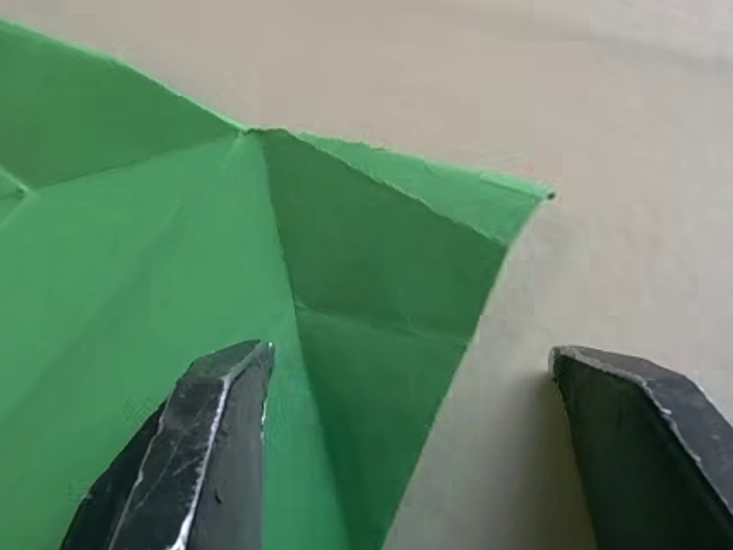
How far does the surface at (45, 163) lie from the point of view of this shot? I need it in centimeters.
The depth is 14.1 centimeters.
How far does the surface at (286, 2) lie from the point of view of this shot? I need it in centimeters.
The depth is 16.4 centimeters.
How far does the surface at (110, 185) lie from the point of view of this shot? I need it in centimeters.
The depth is 13.6 centimeters.
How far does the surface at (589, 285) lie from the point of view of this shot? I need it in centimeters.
The depth is 11.3 centimeters.
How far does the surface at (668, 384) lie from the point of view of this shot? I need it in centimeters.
The depth is 7.4 centimeters.
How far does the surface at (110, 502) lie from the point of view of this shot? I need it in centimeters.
The depth is 6.5 centimeters.
